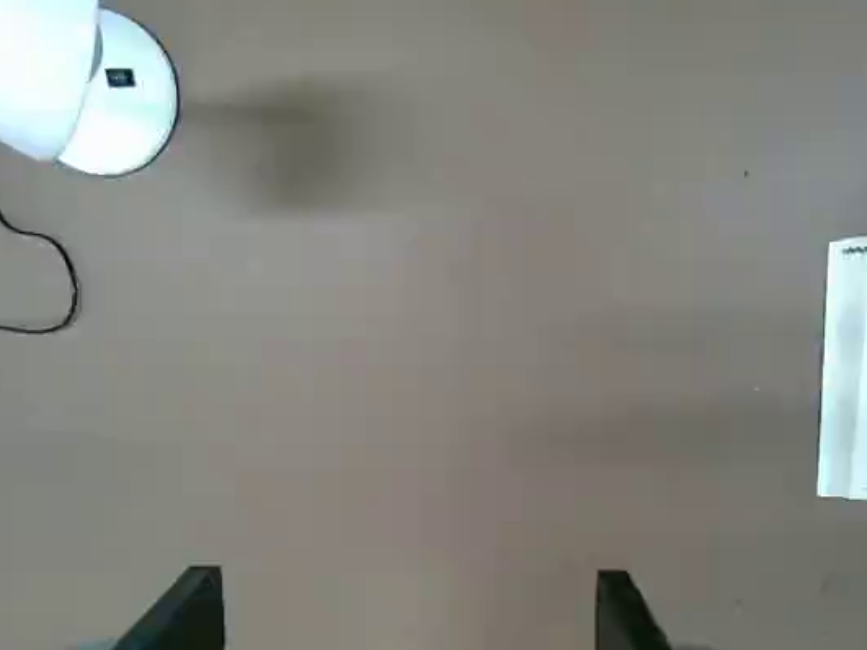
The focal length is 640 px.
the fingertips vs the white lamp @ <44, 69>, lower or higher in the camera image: lower
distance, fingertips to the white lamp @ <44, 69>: 0.300 meters
